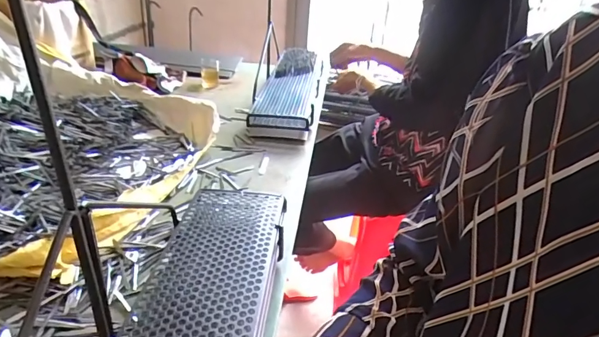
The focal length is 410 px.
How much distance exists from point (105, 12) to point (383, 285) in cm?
242.4

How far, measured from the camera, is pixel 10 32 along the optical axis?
3.697 feet

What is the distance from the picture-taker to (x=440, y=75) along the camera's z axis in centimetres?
98.7

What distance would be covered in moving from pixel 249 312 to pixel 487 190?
0.979 feet

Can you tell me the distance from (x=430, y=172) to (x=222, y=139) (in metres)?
0.485

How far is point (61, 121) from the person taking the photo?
93.3cm

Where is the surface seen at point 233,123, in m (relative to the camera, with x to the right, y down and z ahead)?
(-0.183, -0.124, 1.139)

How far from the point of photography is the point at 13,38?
3.763 ft

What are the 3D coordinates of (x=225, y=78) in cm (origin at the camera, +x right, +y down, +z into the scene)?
(-26.2, -31.8, 146.1)

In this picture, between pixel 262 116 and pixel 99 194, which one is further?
pixel 262 116

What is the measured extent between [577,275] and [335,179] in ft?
2.550

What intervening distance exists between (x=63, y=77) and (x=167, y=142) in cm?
46.5

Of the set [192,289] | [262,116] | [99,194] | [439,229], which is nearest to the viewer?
[439,229]

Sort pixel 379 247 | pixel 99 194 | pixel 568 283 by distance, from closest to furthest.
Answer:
1. pixel 568 283
2. pixel 99 194
3. pixel 379 247

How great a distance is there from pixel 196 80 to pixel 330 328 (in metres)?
1.218

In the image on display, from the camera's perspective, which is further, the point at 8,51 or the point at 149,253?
the point at 8,51

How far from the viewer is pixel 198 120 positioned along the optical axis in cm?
101.6

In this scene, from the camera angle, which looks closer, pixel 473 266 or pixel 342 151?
pixel 473 266

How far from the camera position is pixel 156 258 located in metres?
0.631

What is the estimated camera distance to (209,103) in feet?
3.321

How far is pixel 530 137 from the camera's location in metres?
0.247

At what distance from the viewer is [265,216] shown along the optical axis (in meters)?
0.624

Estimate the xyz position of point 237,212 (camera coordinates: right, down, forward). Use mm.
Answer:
(-93, 66, 622)
